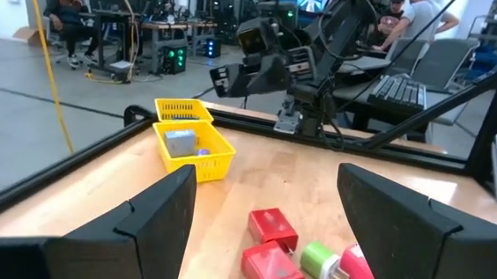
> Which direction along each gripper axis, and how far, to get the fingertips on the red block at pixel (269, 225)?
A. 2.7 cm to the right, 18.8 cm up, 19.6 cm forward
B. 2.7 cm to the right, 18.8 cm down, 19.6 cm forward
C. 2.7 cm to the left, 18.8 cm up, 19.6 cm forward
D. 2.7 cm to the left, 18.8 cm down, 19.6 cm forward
B
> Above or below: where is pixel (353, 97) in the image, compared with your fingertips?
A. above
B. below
A
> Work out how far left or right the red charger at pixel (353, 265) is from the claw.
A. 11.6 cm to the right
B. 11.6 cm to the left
A
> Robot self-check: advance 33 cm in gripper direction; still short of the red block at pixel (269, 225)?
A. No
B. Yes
A
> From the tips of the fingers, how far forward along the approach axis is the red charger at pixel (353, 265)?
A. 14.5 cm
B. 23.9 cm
A
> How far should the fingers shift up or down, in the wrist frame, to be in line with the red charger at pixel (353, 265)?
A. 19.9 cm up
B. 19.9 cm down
B
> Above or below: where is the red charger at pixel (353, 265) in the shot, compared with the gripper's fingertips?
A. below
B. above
A
